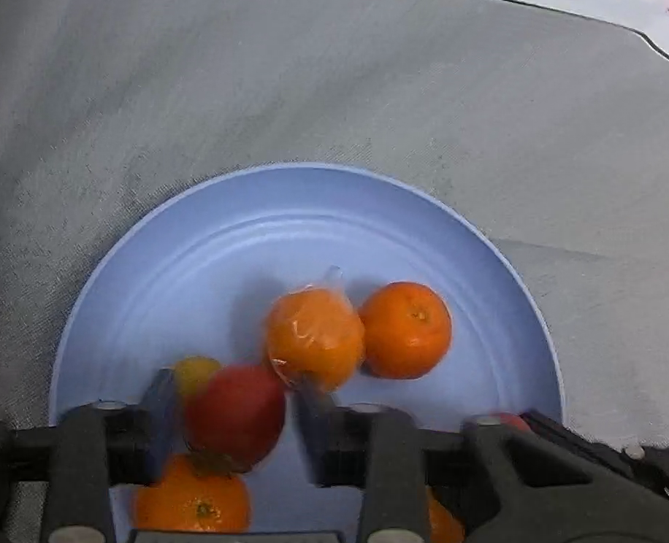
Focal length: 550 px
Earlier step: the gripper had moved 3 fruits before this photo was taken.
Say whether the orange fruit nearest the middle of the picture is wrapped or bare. Wrapped in clear plastic
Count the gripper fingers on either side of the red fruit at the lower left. There are two gripper fingers.
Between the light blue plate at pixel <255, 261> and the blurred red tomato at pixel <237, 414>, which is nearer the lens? The blurred red tomato.
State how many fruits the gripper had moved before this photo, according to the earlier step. 3 fruits
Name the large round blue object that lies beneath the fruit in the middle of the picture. A plate
